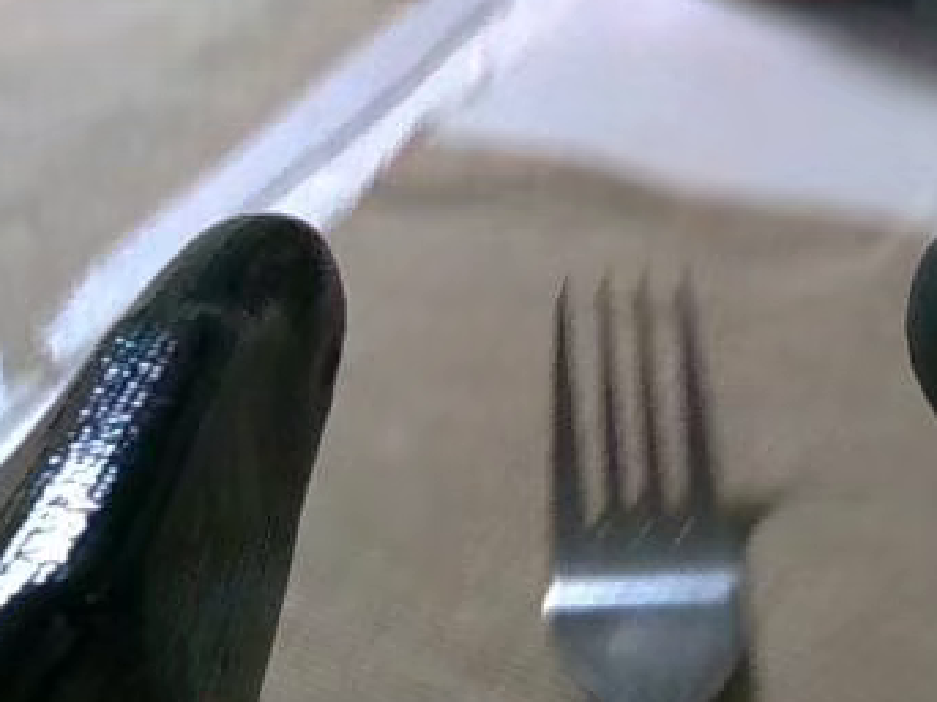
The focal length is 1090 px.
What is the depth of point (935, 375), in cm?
10.0
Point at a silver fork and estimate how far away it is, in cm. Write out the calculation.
Location: (643, 605)
Edges: (553, 572), (741, 572)
Size in the image = 741 - 553 = 188 px
Physical size ≈ 2.6 cm
Distance from the camera = focal length * physical size / size in the image = 1090 * 2.6 / 188 = 15.1 cm
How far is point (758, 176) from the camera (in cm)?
23.9
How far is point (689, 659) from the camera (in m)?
0.139
